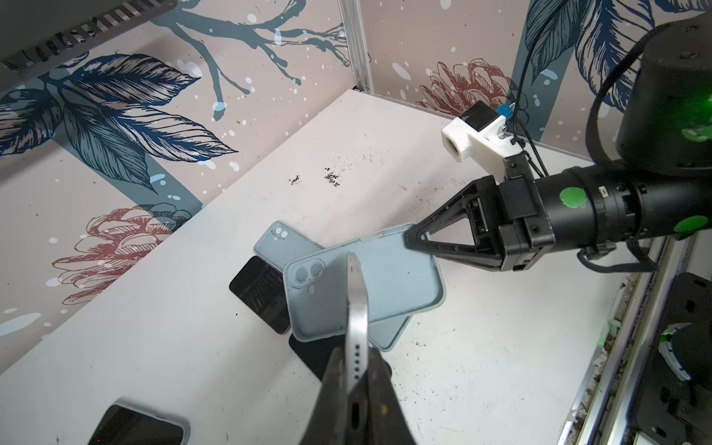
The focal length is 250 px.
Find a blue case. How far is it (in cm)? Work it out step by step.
Position in the image: (401, 272)
Endpoints: (288, 306), (435, 260)
Size in the image = sqrt((435 - 288)**2 + (306 - 260)**2) = 154 px
Physical size ~ 14.9 cm
Depth = focal length * physical size / size in the image = 250 * 14.9 / 154 = 24.2 cm
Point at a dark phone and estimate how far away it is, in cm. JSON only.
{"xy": [256, 284], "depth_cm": 43.9}
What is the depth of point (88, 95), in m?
0.416
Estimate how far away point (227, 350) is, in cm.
39.3
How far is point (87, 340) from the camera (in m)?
0.461
